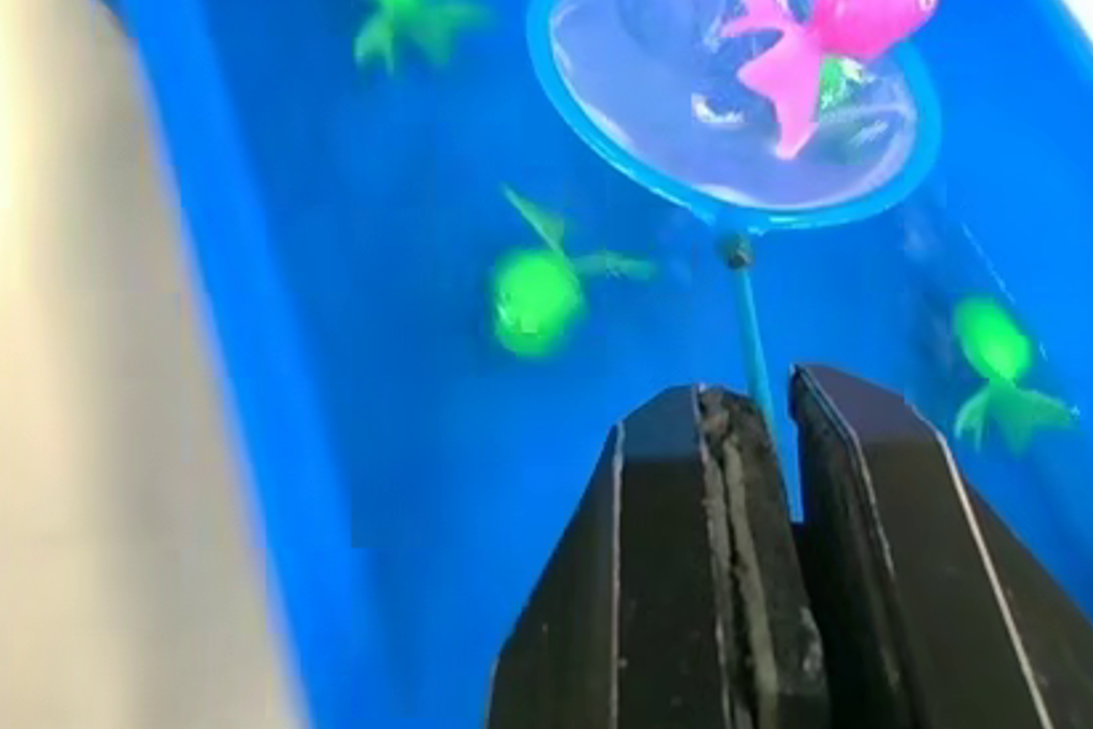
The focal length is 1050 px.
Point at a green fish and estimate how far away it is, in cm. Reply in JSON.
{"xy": [995, 347], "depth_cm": 24.5}
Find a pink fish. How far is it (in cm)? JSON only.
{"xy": [870, 1], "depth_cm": 18.8}
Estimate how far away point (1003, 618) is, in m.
0.062
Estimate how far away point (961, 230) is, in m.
0.263
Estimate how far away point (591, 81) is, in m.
0.180
